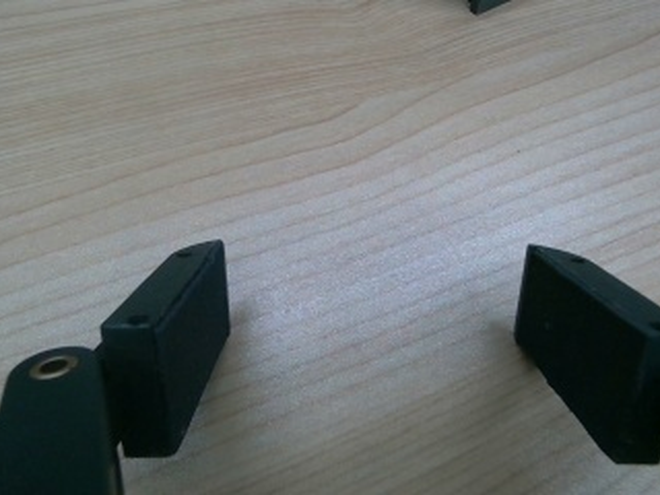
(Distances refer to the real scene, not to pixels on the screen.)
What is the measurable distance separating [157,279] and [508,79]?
0.14 m

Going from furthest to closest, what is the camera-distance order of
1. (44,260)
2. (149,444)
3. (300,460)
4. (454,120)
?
(454,120), (44,260), (300,460), (149,444)

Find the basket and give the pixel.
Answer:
(489,5)

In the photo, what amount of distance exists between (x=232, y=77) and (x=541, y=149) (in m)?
0.11

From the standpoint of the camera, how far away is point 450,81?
156 mm

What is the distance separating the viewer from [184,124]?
5.72 inches

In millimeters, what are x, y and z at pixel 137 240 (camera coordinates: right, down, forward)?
(-54, -2, 125)

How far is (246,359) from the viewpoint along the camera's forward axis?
0.11 metres

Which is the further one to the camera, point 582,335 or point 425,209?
point 425,209

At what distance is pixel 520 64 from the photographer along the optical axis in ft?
0.53

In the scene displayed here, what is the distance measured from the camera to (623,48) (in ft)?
0.54

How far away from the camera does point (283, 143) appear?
0.467ft

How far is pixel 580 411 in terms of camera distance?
3.06 inches

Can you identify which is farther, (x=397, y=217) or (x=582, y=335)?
(x=397, y=217)

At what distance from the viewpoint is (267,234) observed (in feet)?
0.42

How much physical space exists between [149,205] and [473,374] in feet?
0.33

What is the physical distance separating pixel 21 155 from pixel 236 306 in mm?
87

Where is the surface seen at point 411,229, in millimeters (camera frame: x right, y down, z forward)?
(23, -5, 128)
